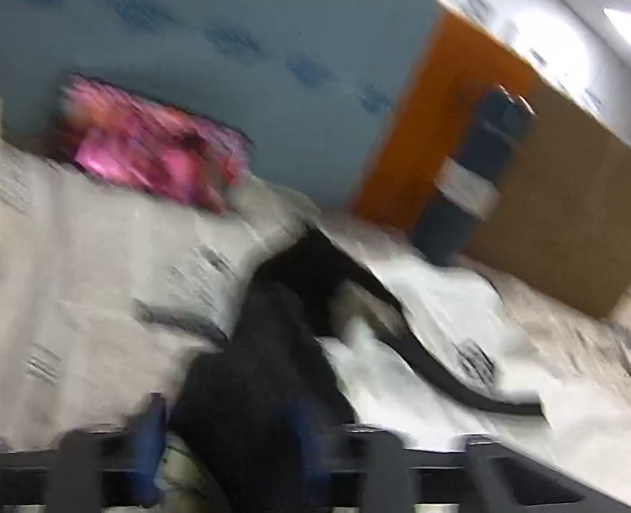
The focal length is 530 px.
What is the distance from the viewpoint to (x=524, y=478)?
8.2cm

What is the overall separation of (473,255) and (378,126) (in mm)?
286

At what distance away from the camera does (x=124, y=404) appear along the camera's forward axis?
20.2 centimetres

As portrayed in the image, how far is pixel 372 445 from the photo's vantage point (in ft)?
0.330

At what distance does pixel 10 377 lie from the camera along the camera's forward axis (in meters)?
0.180

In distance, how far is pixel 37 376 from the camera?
0.619 ft

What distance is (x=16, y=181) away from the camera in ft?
0.977

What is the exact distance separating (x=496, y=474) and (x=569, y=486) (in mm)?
13

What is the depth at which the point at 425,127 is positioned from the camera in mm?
639

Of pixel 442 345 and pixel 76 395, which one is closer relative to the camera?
pixel 76 395

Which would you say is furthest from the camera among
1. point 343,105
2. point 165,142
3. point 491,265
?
point 491,265

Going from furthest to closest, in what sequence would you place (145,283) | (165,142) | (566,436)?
(165,142)
(566,436)
(145,283)

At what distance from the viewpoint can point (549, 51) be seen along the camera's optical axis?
456.3 centimetres

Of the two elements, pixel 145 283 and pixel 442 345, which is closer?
pixel 145 283

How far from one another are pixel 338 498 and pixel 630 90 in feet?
21.251

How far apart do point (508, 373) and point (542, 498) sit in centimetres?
33.6

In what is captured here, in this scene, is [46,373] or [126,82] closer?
[46,373]

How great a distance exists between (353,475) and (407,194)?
0.603 meters

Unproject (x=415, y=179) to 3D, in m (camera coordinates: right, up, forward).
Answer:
(0.128, 0.097, 0.667)

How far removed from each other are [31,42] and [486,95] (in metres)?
0.482

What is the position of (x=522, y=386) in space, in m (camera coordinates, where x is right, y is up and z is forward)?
(0.162, -0.097, 0.384)

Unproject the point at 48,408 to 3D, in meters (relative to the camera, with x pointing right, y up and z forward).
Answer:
(-0.100, -0.058, 0.179)

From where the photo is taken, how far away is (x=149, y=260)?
311 millimetres
